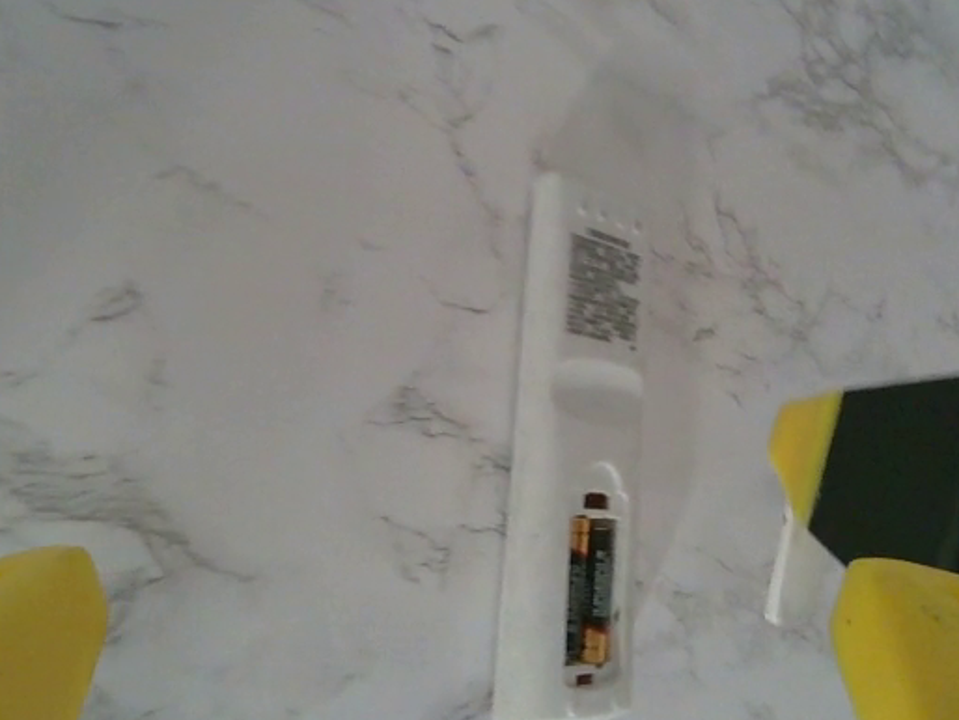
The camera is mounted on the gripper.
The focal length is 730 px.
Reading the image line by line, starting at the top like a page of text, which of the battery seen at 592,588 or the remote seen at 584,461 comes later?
the battery
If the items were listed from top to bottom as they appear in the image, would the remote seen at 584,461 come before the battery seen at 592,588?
yes
